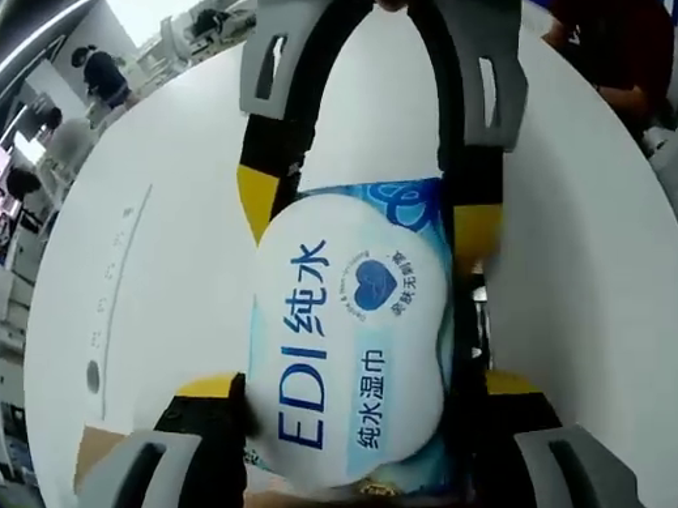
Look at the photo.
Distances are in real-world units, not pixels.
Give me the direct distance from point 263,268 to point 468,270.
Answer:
About 8.8 centimetres.
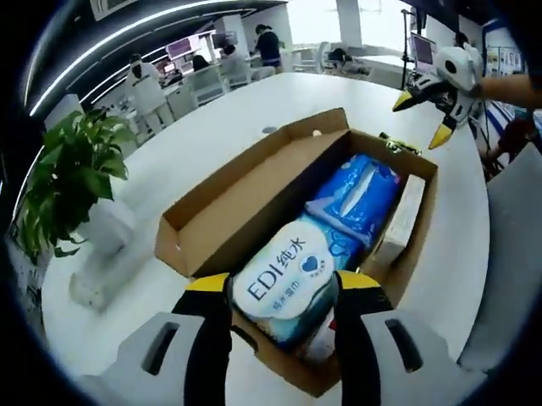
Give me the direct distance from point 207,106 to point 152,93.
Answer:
About 182.7 centimetres.
